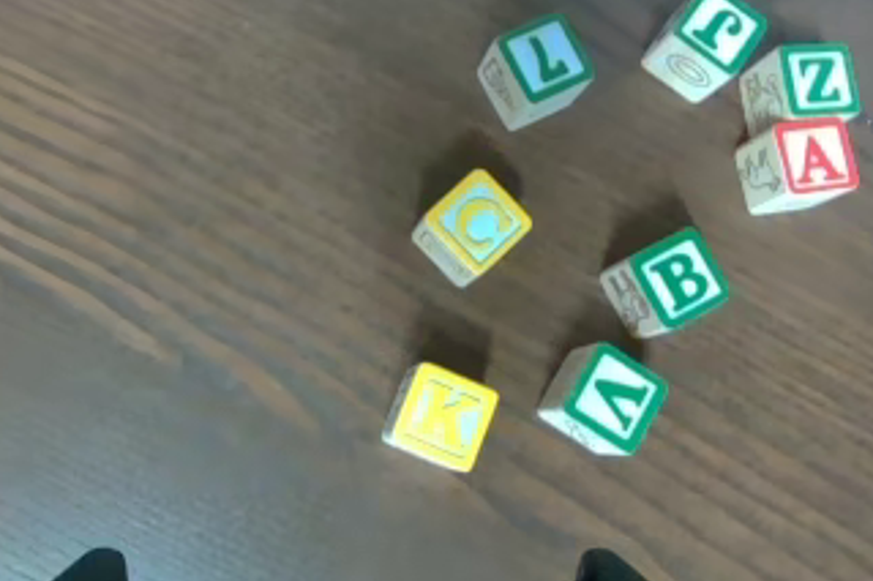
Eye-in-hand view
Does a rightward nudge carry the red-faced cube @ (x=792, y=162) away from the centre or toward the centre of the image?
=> away from the centre
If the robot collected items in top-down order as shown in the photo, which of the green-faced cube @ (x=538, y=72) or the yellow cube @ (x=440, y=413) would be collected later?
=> the yellow cube
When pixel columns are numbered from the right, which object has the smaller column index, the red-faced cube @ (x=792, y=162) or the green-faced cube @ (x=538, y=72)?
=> the red-faced cube
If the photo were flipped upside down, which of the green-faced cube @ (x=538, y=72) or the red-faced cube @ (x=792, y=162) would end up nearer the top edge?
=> the red-faced cube
